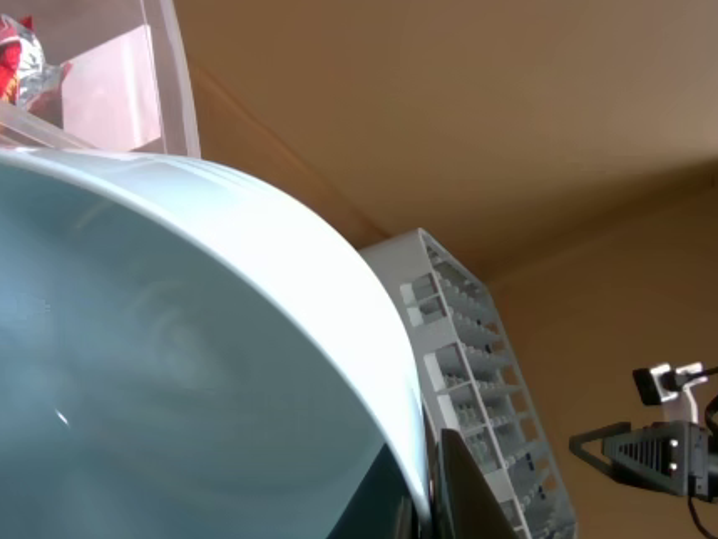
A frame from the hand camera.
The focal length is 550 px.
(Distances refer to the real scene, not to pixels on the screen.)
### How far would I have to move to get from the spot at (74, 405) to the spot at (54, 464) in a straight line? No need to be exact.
13 mm

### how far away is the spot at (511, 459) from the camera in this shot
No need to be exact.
706 mm

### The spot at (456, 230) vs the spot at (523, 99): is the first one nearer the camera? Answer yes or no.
no

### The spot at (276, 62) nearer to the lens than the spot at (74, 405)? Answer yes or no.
no

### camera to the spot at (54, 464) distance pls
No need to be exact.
128 mm

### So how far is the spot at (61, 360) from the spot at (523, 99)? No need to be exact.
687 mm

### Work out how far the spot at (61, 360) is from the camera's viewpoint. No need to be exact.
125 mm

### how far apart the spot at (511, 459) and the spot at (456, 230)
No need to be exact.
420 mm

